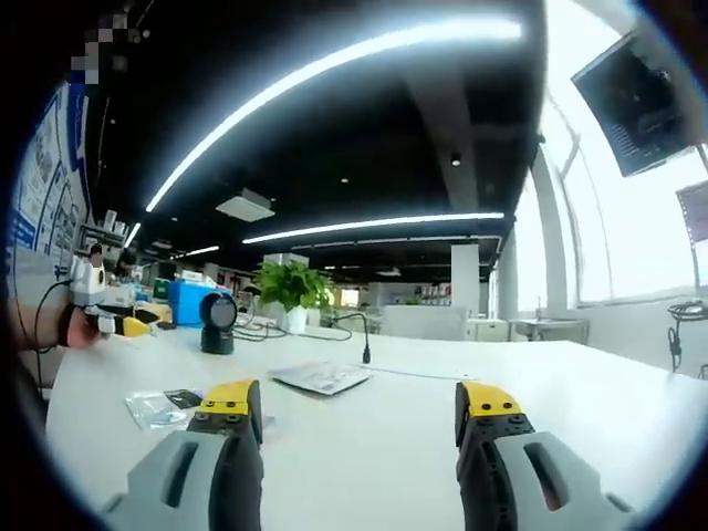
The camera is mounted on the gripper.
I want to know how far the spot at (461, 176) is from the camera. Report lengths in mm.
2889 mm

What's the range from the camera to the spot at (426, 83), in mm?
1591 mm

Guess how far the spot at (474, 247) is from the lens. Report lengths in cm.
514.0 cm

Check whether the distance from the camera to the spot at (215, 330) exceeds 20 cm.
yep

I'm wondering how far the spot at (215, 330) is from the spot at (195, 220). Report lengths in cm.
561.7 cm

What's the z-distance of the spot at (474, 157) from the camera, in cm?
248.5 cm

